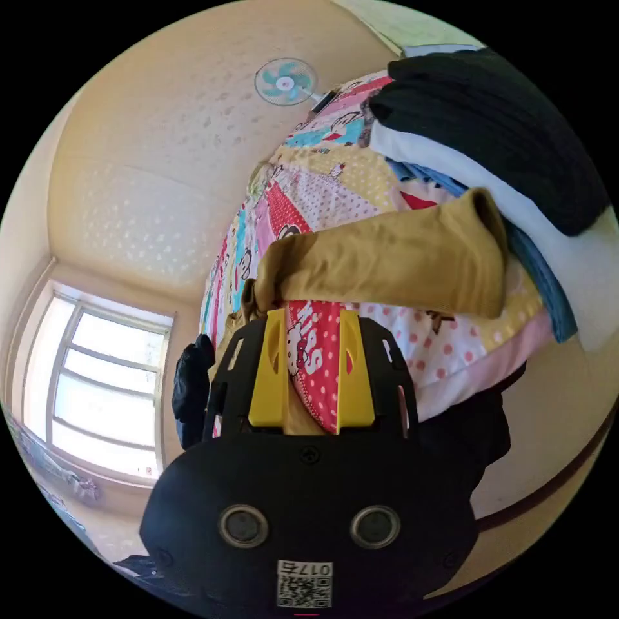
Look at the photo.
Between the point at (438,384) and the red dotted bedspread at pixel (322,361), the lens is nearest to the point at (438,384).
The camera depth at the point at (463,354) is 4.6 in.
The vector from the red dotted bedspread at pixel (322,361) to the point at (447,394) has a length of 5.9 in.
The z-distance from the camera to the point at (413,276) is 6.0 in.
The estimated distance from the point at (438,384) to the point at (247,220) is 46.9 in.
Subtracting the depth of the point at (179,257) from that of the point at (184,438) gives -35.2 in.
